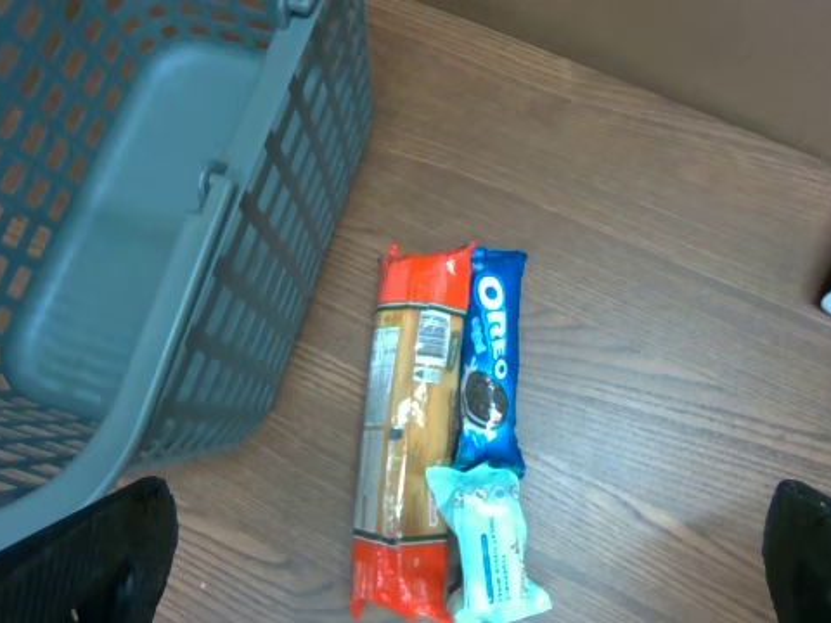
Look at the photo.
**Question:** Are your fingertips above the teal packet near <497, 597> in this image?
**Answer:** yes

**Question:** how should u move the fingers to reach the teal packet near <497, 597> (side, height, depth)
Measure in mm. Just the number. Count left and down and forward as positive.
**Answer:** -26, 296, 206

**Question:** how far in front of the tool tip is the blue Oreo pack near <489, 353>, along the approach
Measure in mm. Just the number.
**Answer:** 329

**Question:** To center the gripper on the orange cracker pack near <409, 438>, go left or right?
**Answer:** left

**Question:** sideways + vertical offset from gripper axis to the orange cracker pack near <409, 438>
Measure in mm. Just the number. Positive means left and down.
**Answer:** 40, 203

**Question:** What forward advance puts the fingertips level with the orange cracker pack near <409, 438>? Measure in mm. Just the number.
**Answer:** 273

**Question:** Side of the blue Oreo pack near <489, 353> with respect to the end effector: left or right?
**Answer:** right

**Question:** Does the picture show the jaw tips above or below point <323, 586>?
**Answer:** above

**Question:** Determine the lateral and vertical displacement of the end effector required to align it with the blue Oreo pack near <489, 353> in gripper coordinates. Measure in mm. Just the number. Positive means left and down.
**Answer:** -22, 162

